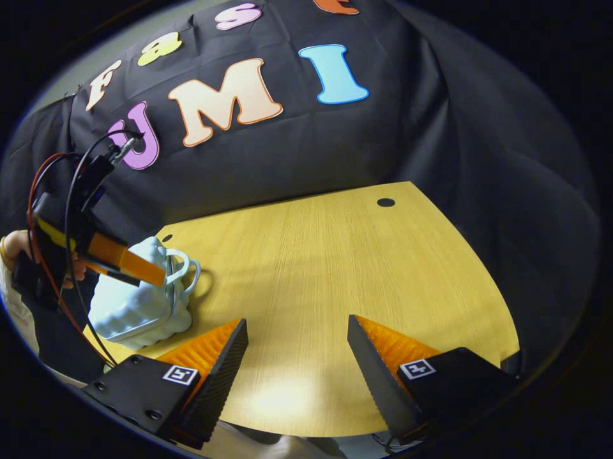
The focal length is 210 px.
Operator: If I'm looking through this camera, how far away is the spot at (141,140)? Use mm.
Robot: 535
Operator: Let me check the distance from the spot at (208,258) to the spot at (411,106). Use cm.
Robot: 90.3
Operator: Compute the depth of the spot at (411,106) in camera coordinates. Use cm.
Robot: 54.3
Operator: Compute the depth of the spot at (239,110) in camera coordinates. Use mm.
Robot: 542
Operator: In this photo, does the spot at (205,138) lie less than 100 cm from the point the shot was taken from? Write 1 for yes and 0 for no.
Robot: 1
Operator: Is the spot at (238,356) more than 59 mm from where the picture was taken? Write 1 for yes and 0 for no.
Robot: 1
